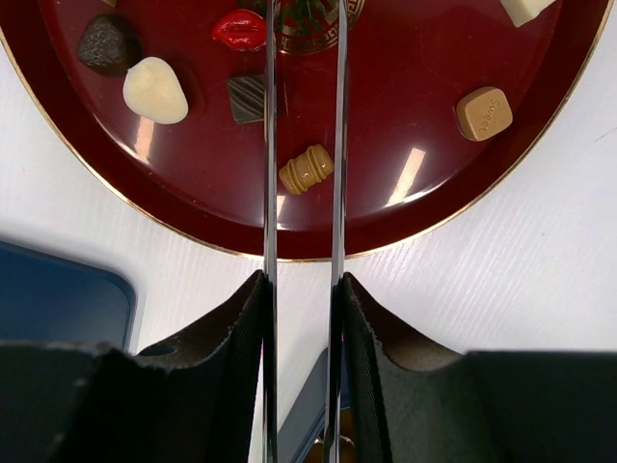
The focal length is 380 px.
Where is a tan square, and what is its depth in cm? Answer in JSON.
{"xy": [485, 111], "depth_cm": 20.8}
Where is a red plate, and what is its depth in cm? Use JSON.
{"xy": [420, 53], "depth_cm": 20.8}
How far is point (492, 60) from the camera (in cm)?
20.8
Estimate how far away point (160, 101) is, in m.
0.199
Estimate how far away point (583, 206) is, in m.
0.242
